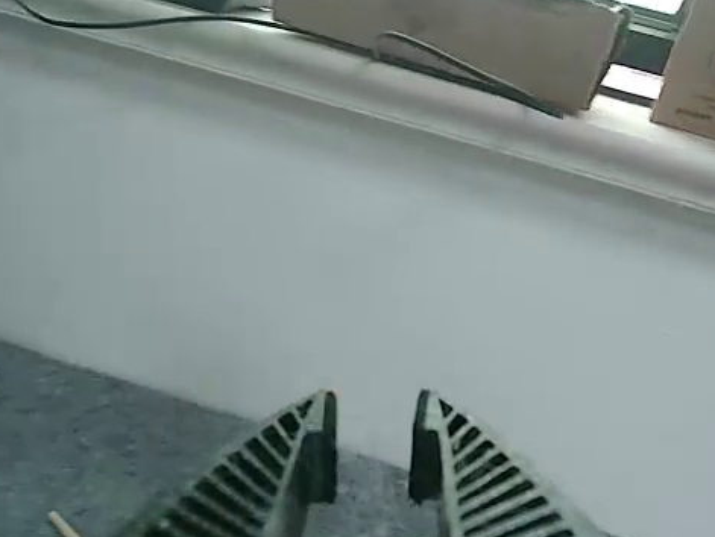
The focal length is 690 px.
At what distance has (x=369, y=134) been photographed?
1.378 ft

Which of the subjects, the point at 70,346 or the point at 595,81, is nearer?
the point at 595,81

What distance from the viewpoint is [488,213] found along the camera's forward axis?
1.395ft

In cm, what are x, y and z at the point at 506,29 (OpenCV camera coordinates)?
(7.3, -11.7, 34.0)

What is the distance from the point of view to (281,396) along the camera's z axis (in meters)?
0.511

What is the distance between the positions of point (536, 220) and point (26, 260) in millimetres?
362

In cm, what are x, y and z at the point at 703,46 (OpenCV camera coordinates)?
(19.1, -12.3, 38.3)

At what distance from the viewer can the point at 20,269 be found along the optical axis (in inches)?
20.14

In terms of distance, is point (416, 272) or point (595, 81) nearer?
point (595, 81)

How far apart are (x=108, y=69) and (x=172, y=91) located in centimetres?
4.2

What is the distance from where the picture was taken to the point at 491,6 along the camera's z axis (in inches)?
13.29

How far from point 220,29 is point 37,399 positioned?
29.0cm

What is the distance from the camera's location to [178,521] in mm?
92

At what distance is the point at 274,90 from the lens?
41.8 cm

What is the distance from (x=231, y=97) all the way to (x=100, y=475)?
24.8cm

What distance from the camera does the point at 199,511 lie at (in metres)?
0.095
